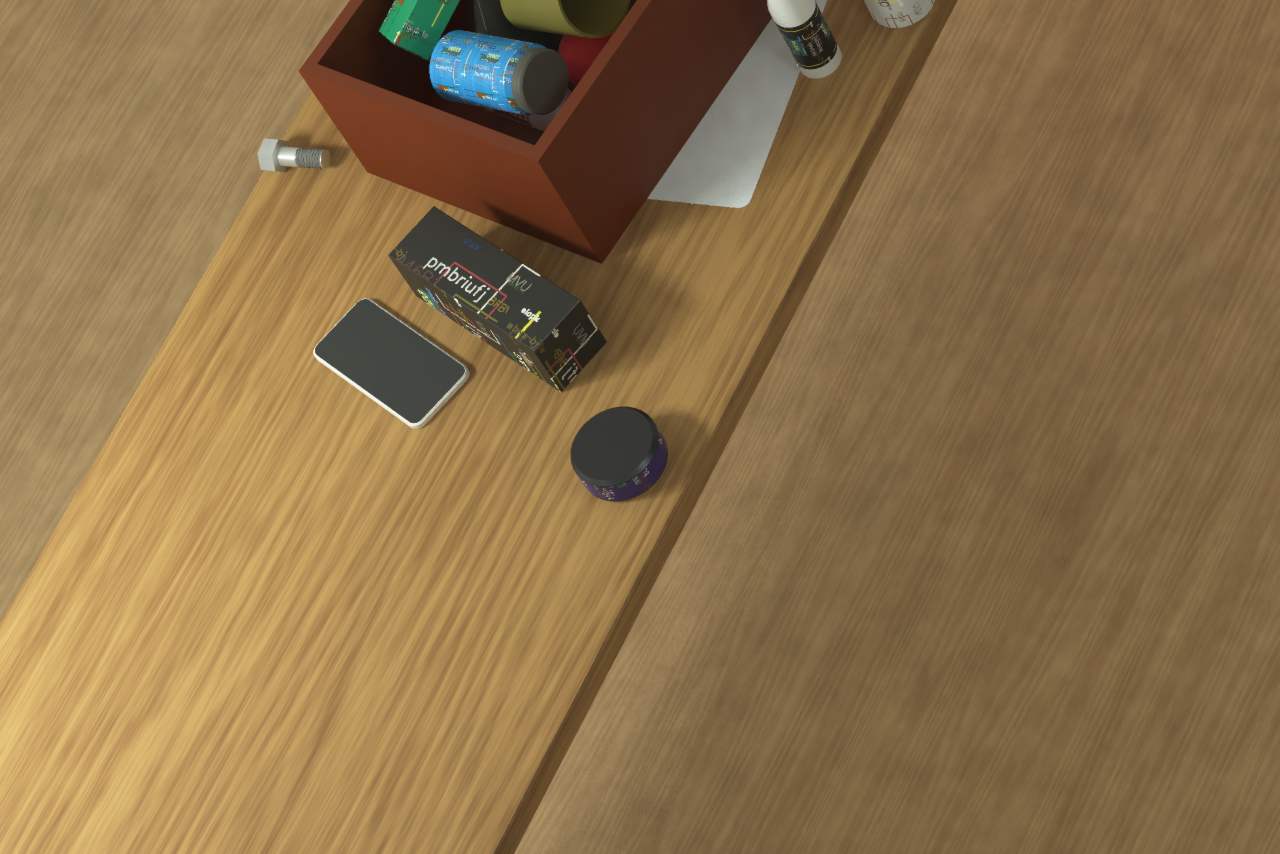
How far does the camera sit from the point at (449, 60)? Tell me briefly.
13.3 feet or so.
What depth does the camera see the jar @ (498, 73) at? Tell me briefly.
13.1 feet, roughly.
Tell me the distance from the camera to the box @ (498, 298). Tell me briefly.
About 13.2 feet.
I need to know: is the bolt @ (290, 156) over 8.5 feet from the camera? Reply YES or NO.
YES
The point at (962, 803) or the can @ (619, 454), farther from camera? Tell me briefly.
The farther one is the point at (962, 803).
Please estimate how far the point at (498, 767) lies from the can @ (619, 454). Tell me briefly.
Roughly 1.0 feet in a straight line.
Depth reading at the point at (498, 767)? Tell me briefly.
About 12.6 feet from the camera.
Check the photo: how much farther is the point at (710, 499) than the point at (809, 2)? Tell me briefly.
The point at (710, 499) is farther by 2.9 feet.
